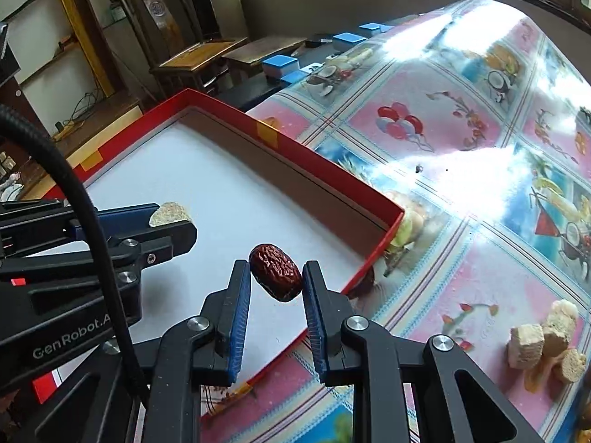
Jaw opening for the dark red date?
about 1.8cm
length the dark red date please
about 2.9cm
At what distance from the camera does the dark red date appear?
about 11.6cm
